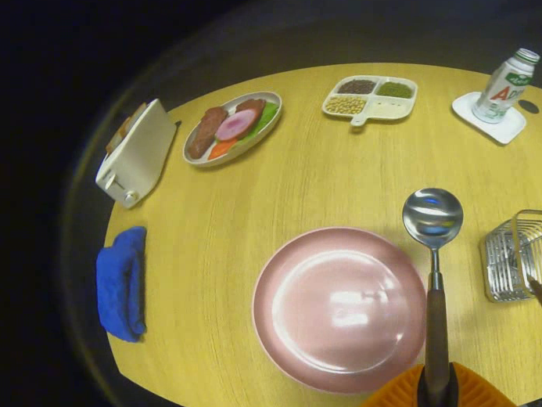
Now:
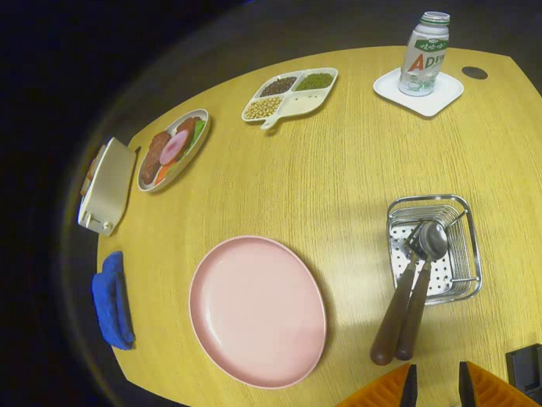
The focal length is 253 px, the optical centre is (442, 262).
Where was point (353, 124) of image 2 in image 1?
[439, 139]
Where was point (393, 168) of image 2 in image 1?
[479, 186]
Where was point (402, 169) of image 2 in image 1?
[486, 187]
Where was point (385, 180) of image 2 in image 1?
[473, 195]
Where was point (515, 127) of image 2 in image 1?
out of view
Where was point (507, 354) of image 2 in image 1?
out of view
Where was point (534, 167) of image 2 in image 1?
out of view
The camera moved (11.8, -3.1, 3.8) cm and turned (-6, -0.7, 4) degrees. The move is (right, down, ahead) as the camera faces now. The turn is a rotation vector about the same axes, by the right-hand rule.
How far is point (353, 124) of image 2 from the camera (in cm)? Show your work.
Same point in image 1: (439, 139)
Lens distortion: too large to triangulate
Estimated depth ≈ 31.5 cm
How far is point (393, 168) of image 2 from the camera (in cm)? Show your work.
Same point in image 1: (479, 186)
Lens distortion: too large to triangulate
Estimated depth ≈ 31.9 cm
